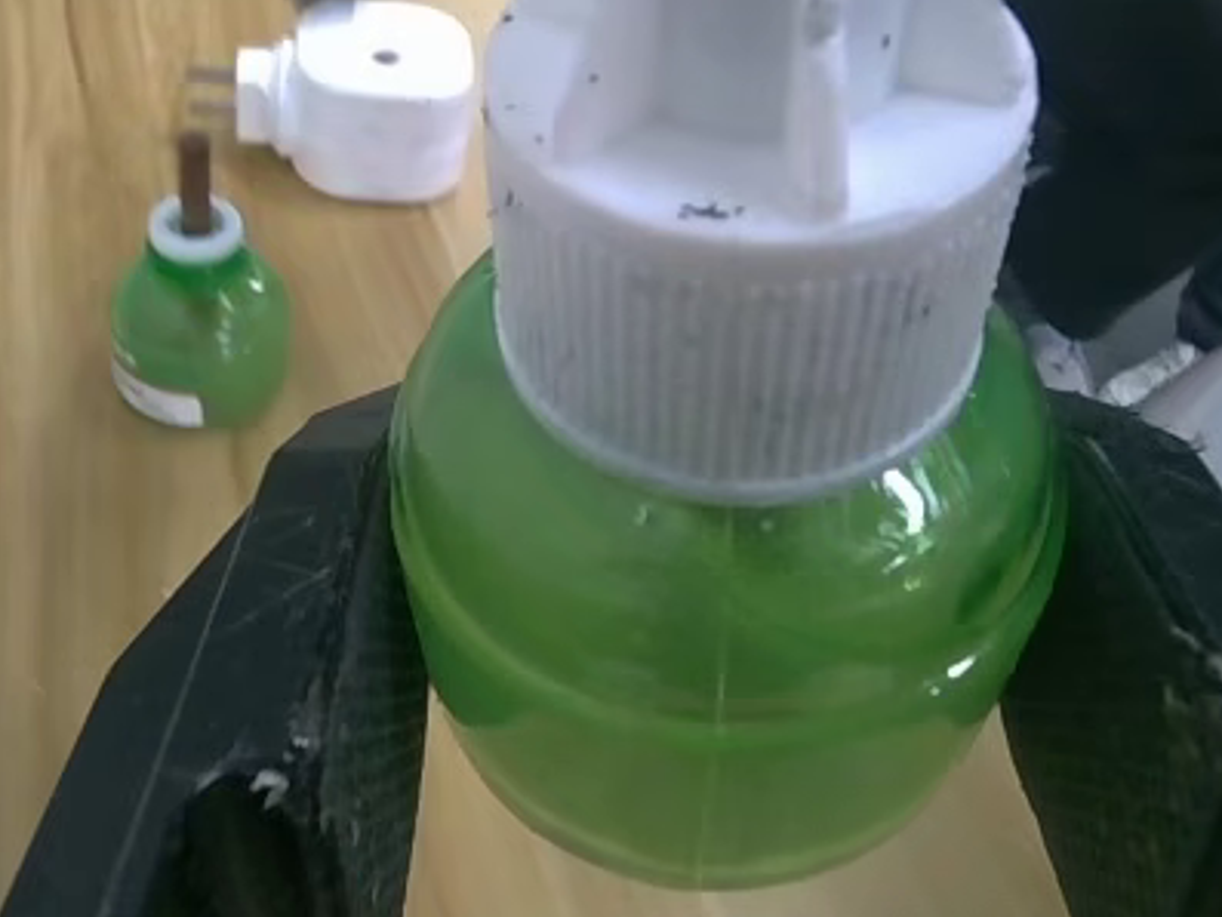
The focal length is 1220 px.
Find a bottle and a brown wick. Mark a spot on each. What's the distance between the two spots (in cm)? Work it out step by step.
Bottle: pixel (204, 312), depth ≈ 29.6 cm
Brown wick: pixel (195, 152), depth ≈ 27.5 cm
Difference in the image plane ≈ 3.6 cm
Depth difference = 29.6 - 27.5 = 2.1 cm
Total distance = √(difference in the image plane² + depth difference²) = √(3.6² + 2.1²) = 4.2 cm
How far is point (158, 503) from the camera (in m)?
0.29
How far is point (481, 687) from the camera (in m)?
0.07
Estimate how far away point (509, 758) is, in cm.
7.3
